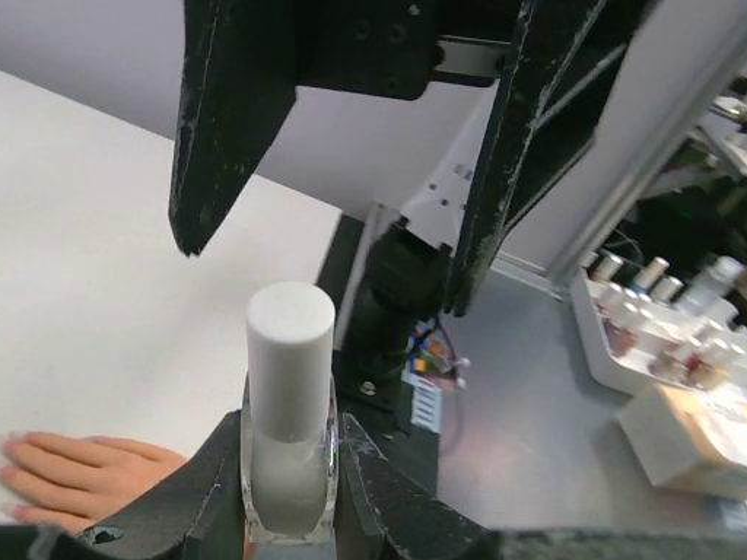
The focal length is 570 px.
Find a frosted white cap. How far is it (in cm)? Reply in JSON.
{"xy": [289, 314], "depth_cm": 10.1}
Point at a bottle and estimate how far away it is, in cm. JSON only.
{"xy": [718, 277], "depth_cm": 78.9}
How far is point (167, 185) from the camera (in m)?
0.726
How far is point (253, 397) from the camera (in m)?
0.115
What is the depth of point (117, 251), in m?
0.613
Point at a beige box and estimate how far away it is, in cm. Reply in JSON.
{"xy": [695, 444], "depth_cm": 56.4}
